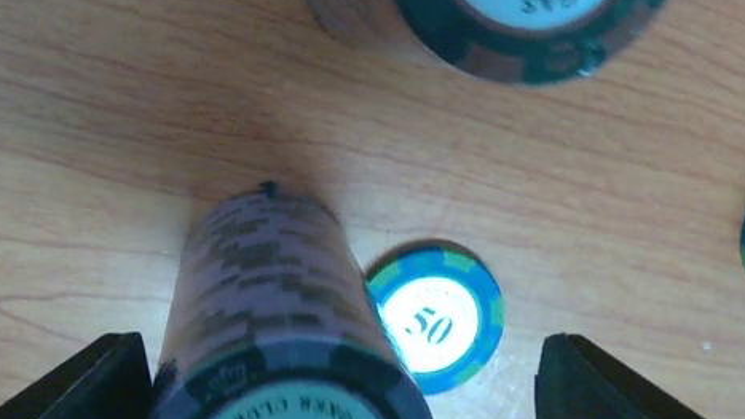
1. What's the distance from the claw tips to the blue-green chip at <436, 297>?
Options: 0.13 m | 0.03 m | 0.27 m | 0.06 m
0.06 m
